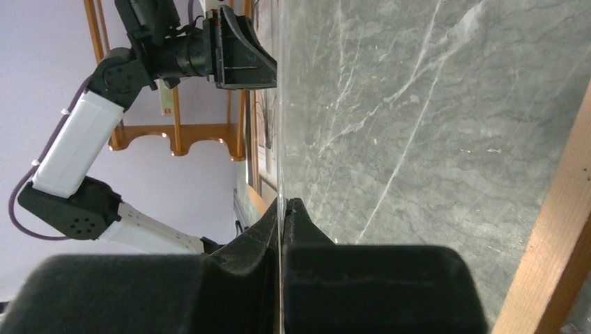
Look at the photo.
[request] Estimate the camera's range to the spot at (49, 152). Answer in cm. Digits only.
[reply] 43.4
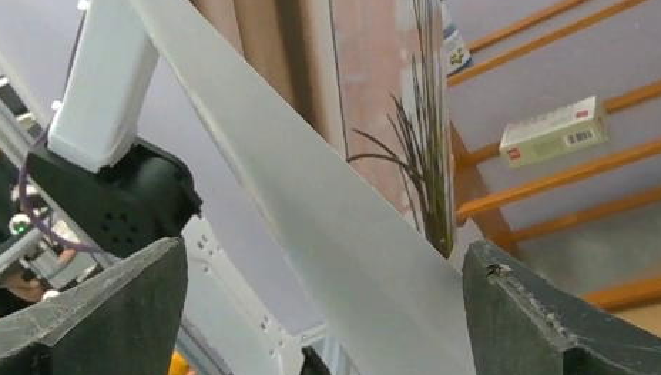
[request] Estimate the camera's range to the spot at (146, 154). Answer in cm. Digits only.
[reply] 53.9
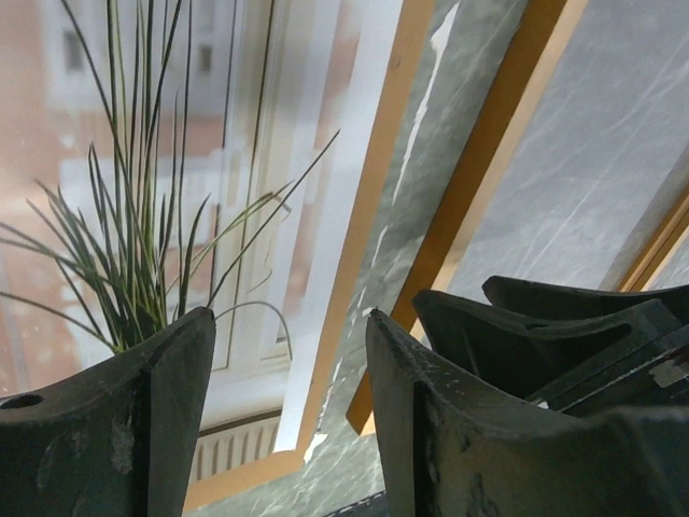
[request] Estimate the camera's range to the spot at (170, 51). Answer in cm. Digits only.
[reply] 15.4
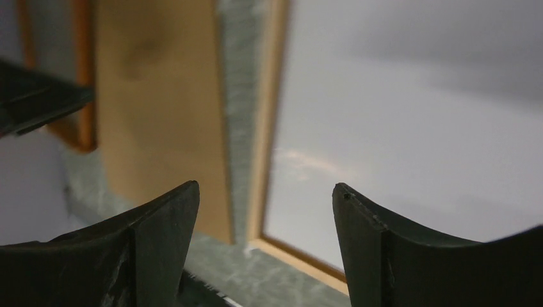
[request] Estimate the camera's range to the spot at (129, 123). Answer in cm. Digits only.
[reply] 42.6
